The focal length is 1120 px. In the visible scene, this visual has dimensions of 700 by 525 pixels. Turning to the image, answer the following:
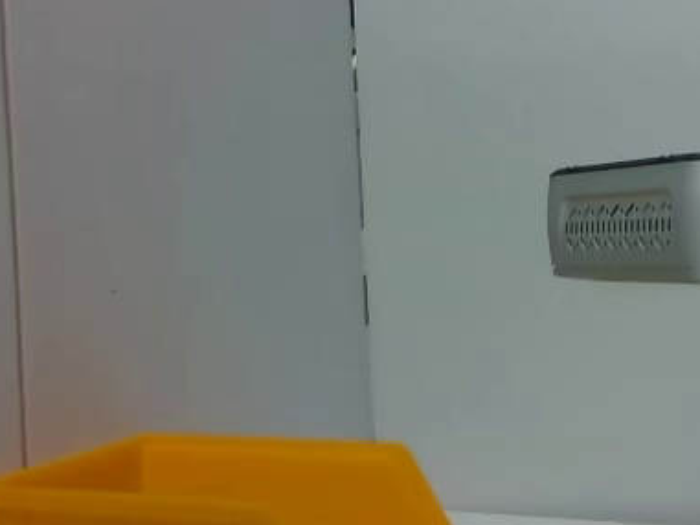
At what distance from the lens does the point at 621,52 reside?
2.866ft

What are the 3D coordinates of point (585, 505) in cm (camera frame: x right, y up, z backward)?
(18.9, -19.6, -90.3)

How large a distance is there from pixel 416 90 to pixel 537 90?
10.6 cm

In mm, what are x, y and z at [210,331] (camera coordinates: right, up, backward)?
(-96, -47, -772)

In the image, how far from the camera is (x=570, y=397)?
2.966 ft

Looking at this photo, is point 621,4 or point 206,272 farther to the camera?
point 621,4

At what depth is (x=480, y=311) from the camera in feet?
3.063

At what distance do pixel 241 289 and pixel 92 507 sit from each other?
28.7 cm

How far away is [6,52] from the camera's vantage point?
0.609m

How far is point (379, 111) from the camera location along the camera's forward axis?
37.89 inches

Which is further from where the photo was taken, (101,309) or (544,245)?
(544,245)

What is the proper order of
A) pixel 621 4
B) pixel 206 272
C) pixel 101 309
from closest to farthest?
1. pixel 101 309
2. pixel 206 272
3. pixel 621 4

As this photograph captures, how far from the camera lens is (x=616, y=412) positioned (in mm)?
889

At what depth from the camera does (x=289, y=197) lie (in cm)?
86.9

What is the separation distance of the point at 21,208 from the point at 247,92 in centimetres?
24.8

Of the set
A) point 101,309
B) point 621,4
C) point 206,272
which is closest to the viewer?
point 101,309

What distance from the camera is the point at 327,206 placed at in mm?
923

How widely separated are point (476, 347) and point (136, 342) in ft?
1.103

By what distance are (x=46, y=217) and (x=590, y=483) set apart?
49.6cm

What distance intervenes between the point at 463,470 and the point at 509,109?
30.7 cm

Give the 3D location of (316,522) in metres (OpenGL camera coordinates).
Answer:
(-0.018, -0.146, -0.631)

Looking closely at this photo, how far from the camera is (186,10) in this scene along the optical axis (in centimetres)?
75.6

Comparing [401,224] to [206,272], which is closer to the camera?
[206,272]
